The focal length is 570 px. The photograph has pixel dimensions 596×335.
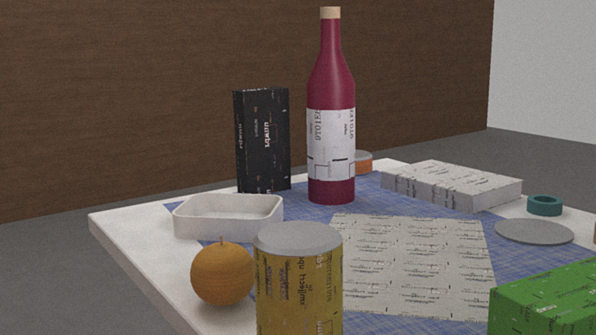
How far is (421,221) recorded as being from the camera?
81.5 centimetres

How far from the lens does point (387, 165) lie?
44.92 inches

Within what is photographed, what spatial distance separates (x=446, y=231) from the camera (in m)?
0.775

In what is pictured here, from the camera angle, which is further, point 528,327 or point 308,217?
point 308,217

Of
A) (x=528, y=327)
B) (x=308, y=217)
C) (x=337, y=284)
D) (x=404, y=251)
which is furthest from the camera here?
(x=308, y=217)

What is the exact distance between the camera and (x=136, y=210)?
894 mm

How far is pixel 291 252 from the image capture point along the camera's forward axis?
43.9 cm

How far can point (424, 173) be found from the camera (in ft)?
3.134

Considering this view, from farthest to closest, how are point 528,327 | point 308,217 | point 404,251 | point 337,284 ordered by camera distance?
1. point 308,217
2. point 404,251
3. point 337,284
4. point 528,327

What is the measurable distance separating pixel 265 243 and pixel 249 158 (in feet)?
1.598

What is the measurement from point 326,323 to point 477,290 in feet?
0.727

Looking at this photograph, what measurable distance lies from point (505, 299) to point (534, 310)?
26 millimetres

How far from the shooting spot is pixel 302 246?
0.445 metres

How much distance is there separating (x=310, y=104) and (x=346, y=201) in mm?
163

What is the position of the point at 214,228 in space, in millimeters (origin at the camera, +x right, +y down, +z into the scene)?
(-110, 80, 755)

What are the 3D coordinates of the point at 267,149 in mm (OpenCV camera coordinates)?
(-51, -29, 946)

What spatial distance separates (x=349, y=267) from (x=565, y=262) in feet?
0.833

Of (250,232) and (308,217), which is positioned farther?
(308,217)

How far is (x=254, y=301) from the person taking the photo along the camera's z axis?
1.944 feet

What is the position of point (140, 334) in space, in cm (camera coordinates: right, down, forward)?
(-59.4, 62.9, 215.9)

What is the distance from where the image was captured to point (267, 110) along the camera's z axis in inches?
36.70

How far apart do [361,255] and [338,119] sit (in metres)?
0.244

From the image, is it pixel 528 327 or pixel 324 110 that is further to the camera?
pixel 324 110
